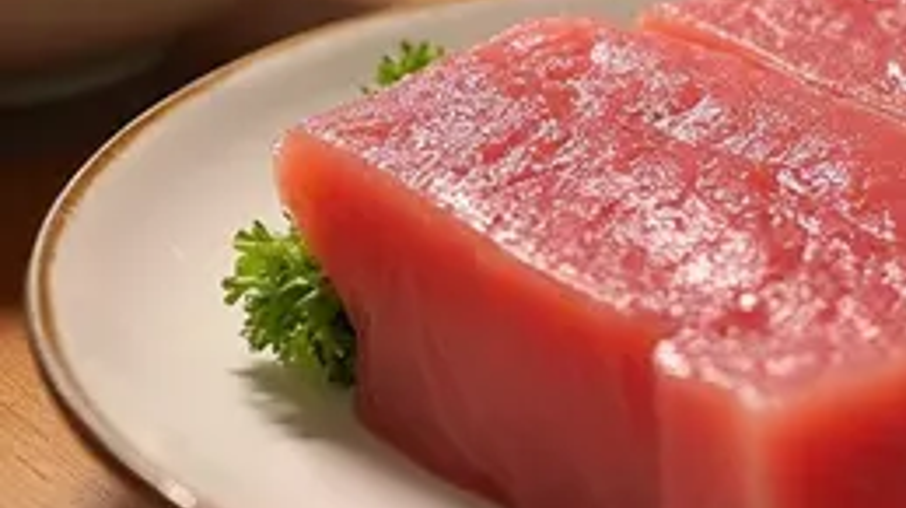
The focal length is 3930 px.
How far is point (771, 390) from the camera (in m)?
0.593
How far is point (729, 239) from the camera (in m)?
0.620
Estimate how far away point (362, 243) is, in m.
0.632
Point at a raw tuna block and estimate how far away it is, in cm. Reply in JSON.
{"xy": [743, 331], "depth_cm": 60.5}
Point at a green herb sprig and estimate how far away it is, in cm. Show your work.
Position in the image: (302, 282)
Opposite edges: (274, 359), (400, 47)
Size in the image = sqrt((400 - 274)^2 + (359 - 47)^2) = 336 px
Physical size ≈ 5.4 cm
Distance from the camera = focal length * physical size / size in the image = 3930 * 5.4 / 336 = 63.2 cm
